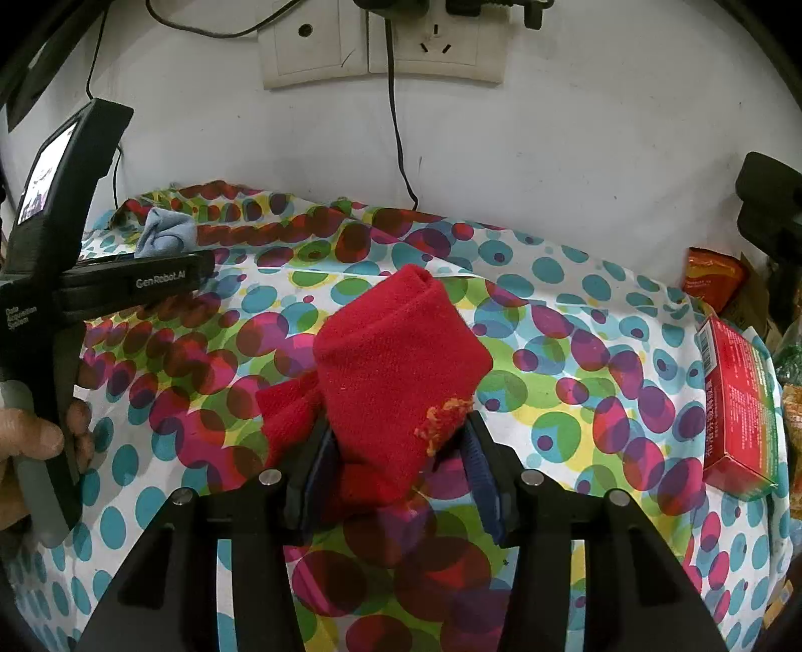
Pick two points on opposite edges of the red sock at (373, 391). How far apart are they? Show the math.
Real size ≈ 5.2 cm
Edge pixels: (316, 337), (436, 451)
Apparent size = √((436 − 316)² + (451 − 337)²) = 166 px
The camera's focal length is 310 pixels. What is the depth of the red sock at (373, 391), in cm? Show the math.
Depth = focal length × real size ÷ apparent size = 310 × 5.2 ÷ 166 = 9.7 cm
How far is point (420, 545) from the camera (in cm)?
9.6
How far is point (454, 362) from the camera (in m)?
0.093
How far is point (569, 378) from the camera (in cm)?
13.9
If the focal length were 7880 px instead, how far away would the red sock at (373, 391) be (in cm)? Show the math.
Depth = focal length × real size ÷ apparent size = 7880 × 5.2 ÷ 166 = 246.8 cm
